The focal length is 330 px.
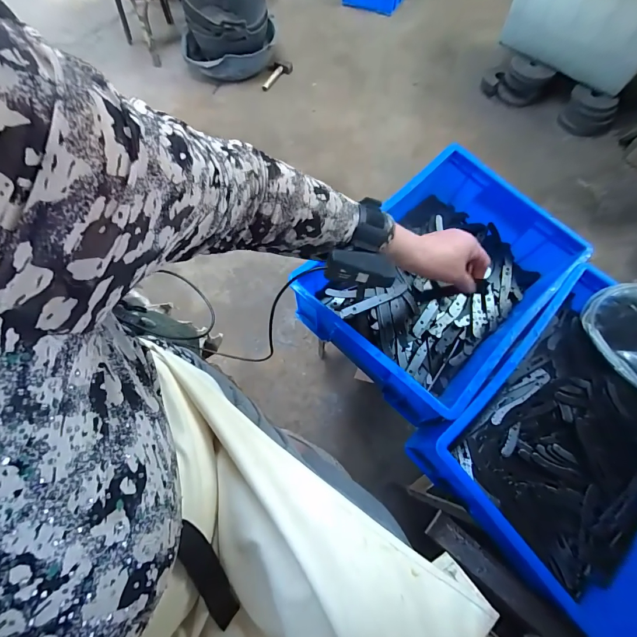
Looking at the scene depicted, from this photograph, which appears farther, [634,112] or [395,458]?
[634,112]

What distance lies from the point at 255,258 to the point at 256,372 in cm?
48.5

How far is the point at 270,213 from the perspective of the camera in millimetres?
300

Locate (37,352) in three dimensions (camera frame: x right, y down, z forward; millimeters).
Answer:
(-110, 13, 130)

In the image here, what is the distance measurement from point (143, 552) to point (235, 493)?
16.9cm

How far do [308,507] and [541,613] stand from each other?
35.3 centimetres

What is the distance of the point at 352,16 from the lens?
219.9cm

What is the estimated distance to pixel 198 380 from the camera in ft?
1.168

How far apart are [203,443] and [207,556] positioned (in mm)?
97

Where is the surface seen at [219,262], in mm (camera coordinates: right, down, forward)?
(-413, -233, 1400)

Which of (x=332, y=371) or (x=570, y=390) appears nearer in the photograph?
(x=570, y=390)

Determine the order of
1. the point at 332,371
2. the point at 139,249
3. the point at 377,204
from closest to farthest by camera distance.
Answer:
the point at 139,249 < the point at 377,204 < the point at 332,371

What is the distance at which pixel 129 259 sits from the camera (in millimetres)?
170

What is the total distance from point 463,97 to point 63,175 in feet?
7.144

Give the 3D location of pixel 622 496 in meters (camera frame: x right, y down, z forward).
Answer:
(0.425, 0.250, 0.469)

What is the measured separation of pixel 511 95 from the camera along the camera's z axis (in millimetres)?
1776

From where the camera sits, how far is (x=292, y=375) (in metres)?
1.225

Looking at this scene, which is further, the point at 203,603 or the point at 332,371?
the point at 332,371

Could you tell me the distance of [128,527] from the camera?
0.535 feet

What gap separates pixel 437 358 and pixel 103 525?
48.9cm

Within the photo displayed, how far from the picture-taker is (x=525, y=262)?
0.645 m

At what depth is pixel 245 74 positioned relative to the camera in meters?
1.807

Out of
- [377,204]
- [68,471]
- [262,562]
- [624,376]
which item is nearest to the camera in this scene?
[68,471]
